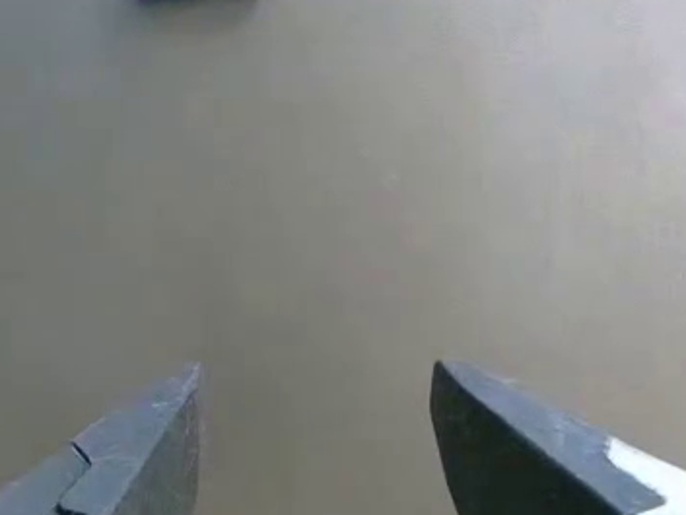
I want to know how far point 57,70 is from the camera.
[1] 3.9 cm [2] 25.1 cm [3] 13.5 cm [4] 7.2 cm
2
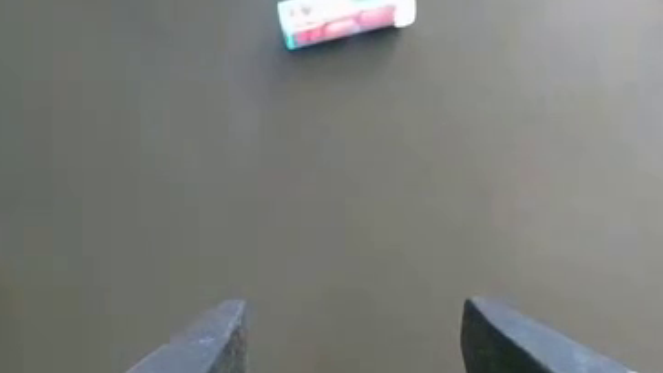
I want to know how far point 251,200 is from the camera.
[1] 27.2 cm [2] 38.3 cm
1
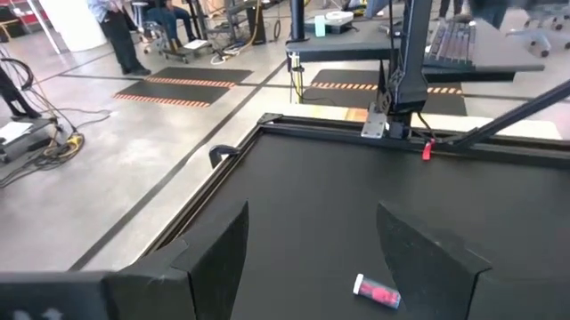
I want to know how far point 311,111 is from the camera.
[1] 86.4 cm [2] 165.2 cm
1
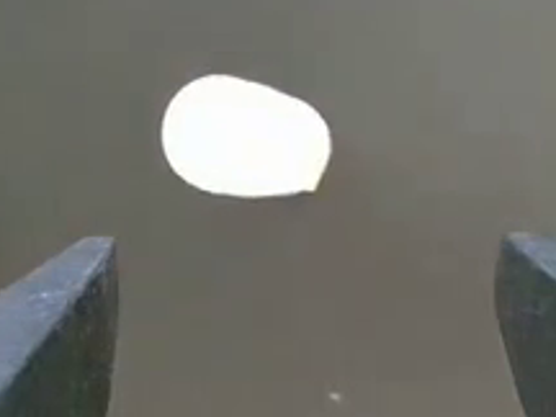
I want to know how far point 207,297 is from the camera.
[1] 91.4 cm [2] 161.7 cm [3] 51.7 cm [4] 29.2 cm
4
